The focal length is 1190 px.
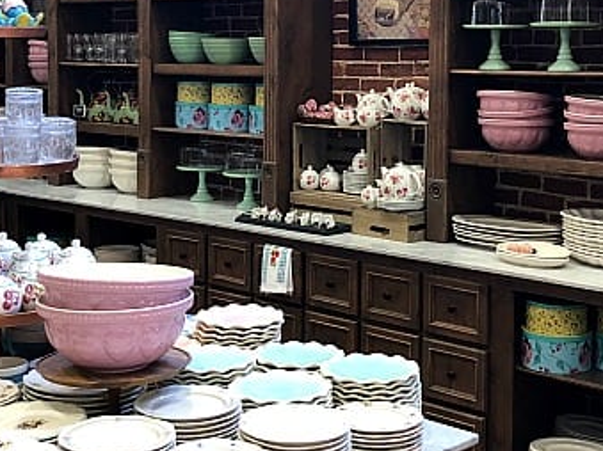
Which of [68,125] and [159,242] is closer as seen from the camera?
[68,125]

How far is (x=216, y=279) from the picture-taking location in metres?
5.04

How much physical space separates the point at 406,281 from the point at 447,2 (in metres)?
1.04

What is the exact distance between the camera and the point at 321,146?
5253 millimetres

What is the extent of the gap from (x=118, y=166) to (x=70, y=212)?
353mm

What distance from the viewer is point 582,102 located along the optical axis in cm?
408

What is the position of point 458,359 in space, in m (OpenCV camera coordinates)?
(0.55, 0.47, 4.17)

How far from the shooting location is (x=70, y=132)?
2.64m

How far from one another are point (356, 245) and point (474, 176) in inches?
21.7

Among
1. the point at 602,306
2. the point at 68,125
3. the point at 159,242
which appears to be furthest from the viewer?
the point at 159,242

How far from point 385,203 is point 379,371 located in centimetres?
216

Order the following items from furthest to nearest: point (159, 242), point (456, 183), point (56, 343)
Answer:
point (159, 242), point (456, 183), point (56, 343)

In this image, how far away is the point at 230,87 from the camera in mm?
5487

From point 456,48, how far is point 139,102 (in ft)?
6.39

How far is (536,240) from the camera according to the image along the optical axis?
169 inches

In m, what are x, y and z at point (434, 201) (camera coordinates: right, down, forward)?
(0.51, -0.09, 4.51)

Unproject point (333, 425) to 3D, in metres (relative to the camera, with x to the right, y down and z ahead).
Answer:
(0.06, 0.36, 2.17)

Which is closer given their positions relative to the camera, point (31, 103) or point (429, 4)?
point (31, 103)

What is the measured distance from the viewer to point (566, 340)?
3976 millimetres

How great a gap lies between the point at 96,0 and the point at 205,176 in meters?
1.09

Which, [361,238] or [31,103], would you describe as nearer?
[31,103]

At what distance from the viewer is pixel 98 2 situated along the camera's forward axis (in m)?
6.18

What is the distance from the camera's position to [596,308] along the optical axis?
4.11 m
